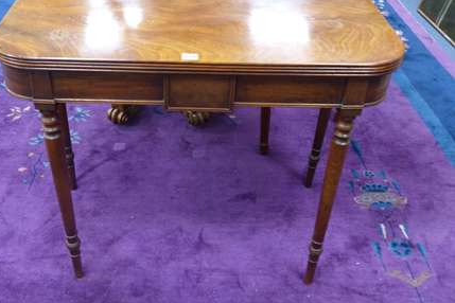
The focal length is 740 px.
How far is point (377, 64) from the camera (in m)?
1.705
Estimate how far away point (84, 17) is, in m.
1.881
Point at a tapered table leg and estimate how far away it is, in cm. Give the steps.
Pixel: (62, 178)
Opposite edges: (49, 106), (79, 275)
Size in the image = sqrt((79 - 49)^2 + (275 - 106)^2) = 172 px
True size: about 44.3 cm
Depth = focal length * true size / size in the image = 740 * 44.3 / 172 = 190.6 cm
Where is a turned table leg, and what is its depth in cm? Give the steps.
Pixel: (329, 186)
Opposite edges: (308, 282), (348, 110)
Size in the image = sqrt((348 - 308)^2 + (282 - 110)^2) = 177 px
True size: about 45.5 cm
Depth = focal length * true size / size in the image = 740 * 45.5 / 177 = 190.2 cm
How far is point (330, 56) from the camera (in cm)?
172.6
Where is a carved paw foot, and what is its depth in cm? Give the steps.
Pixel: (122, 113)
Opposite edges: (107, 117), (138, 109)
Size in the image = sqrt((138 - 107)^2 + (117 - 109)^2) = 32 px
True size: about 12.1 cm
Depth = focal length * true size / size in the image = 740 * 12.1 / 32 = 279.8 cm
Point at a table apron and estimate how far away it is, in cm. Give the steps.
Pixel: (194, 88)
Opposite edges: (6, 85), (382, 91)
Size in the image = sqrt((382 - 6)^2 + (91 - 85)^2) = 376 px
True size: about 89.8 cm
Depth = focal length * true size / size in the image = 740 * 89.8 / 376 = 176.7 cm
